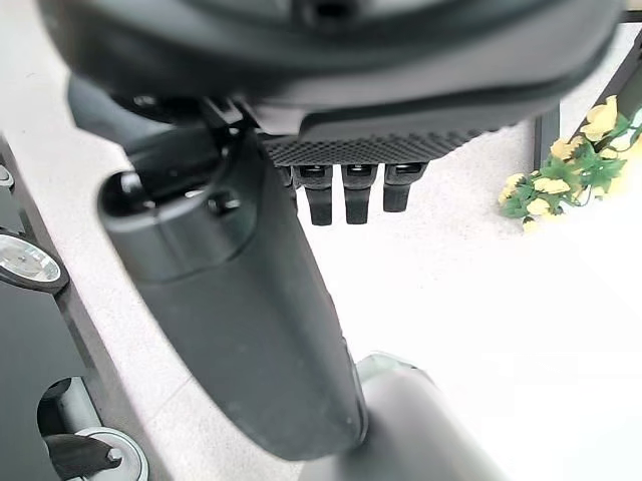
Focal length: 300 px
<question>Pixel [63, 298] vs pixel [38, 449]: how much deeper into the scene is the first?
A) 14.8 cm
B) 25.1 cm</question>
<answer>B</answer>
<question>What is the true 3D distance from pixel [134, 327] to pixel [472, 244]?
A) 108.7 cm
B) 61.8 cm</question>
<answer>B</answer>
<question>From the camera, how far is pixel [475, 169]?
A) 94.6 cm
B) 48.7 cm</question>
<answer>B</answer>
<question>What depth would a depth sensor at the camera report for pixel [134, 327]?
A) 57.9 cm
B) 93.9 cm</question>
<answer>A</answer>
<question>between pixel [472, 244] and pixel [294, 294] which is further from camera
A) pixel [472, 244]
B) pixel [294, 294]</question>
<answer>A</answer>
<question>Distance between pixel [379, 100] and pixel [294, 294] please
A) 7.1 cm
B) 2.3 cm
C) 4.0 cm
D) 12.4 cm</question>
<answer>C</answer>
